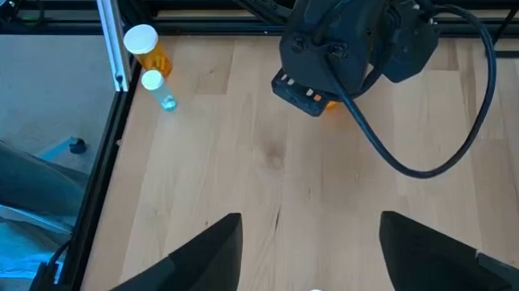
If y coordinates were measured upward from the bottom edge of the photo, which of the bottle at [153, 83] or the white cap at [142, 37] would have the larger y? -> the white cap
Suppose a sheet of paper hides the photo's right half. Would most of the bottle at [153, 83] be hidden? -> no
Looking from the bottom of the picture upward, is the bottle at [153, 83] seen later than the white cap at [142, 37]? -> no
